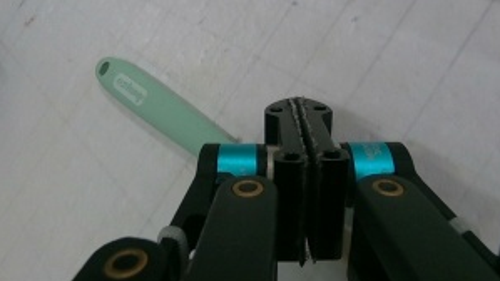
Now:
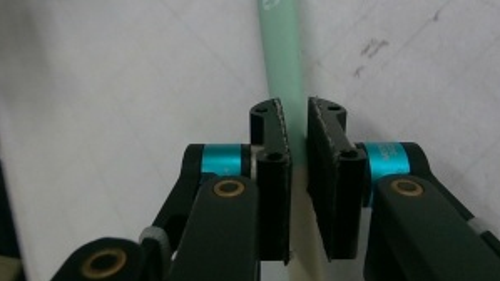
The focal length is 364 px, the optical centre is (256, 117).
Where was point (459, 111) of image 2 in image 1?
hidden
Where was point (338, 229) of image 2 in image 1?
on the gripper
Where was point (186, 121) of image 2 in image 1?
[79, 238]
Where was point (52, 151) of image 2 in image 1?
out of view
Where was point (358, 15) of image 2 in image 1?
[217, 111]
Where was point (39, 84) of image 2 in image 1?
out of view
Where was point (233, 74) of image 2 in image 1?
[116, 183]
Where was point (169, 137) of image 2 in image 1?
[66, 258]
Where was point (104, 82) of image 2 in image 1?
[7, 200]
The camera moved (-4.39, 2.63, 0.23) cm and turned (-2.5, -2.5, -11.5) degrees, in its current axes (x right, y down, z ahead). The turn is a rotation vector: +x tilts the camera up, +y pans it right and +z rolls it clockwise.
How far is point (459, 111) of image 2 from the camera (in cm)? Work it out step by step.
Match in image 1: hidden, so can't triangulate
Depth by eye ≈ 10.2 cm
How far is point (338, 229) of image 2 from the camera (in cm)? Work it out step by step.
Match in image 1: it moves with the camera, so can't triangulate
Depth by eye ≈ 7.4 cm
